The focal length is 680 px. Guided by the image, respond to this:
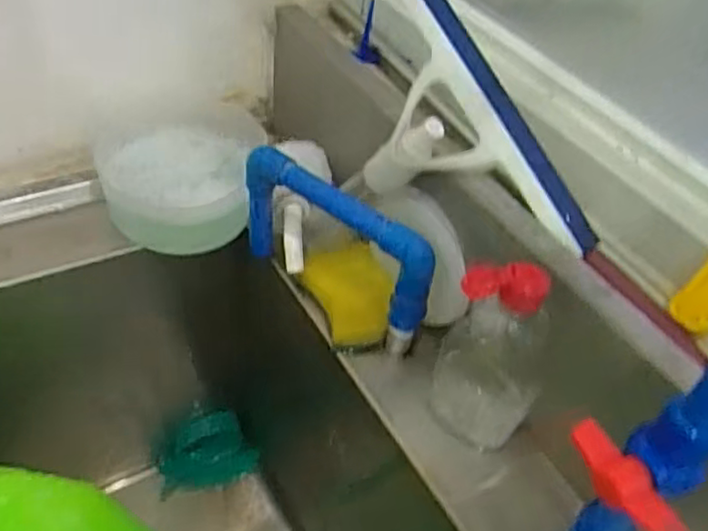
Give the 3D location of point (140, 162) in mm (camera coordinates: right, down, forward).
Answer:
(-197, -95, 626)

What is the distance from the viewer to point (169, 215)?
0.564m

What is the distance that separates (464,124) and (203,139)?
0.255 metres

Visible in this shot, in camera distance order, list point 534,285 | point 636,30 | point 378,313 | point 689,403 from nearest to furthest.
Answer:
point 689,403, point 534,285, point 378,313, point 636,30

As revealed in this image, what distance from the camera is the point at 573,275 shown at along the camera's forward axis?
42.8 cm

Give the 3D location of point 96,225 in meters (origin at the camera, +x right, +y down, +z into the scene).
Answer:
(-0.236, -0.036, 0.621)

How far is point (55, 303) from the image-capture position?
60.5cm

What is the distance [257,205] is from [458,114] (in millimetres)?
183

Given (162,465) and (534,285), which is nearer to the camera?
(534,285)

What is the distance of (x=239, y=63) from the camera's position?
68.8 cm

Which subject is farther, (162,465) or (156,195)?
(162,465)

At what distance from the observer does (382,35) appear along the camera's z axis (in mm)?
638

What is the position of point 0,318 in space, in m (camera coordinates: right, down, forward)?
(-0.315, 0.047, 0.605)

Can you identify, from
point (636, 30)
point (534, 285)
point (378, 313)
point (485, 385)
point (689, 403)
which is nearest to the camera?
point (689, 403)

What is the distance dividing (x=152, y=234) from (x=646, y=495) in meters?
0.436

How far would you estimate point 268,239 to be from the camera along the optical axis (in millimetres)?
601

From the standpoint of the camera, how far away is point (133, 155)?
24.91 inches

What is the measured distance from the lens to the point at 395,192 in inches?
20.73

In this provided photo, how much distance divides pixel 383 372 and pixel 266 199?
0.176 meters

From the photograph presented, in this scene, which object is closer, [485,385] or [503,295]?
[503,295]

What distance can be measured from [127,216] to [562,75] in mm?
377

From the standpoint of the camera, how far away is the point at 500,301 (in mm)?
425

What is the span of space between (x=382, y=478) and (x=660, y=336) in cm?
52.2
